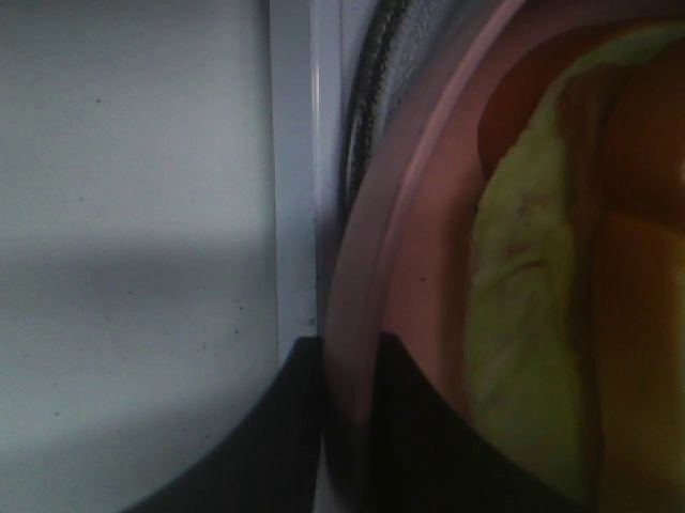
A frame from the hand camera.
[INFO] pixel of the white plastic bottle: no white plastic bottle in this image
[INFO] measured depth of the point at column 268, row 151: 17cm
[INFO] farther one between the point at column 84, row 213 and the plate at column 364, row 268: the point at column 84, row 213
